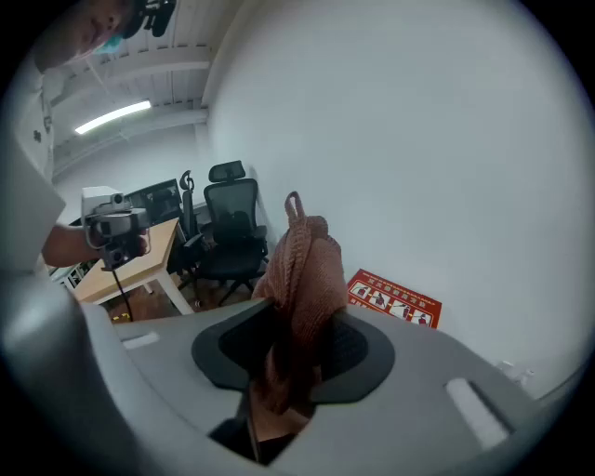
Seen from the camera, the spot at column 296, row 341 lies at a depth of 80 mm.
Measured from the camera, the spot at column 239, row 314 is 68 mm away.
Straight-line distance, the spot at column 239, row 314 to the spot at column 296, row 341: 42 mm.
Looking at the spot at column 246, row 275 and the spot at column 300, row 290, the camera sits closer to the spot at column 300, row 290.
Seen from the camera, the spot at column 193, row 225 lies further off than the spot at column 297, row 336 by about 830 mm.
From the viewpoint of this photo, the spot at column 247, row 309 is 75 mm away.
Straight-line distance, the spot at column 300, row 290 to the spot at column 193, row 225: 1141 mm.
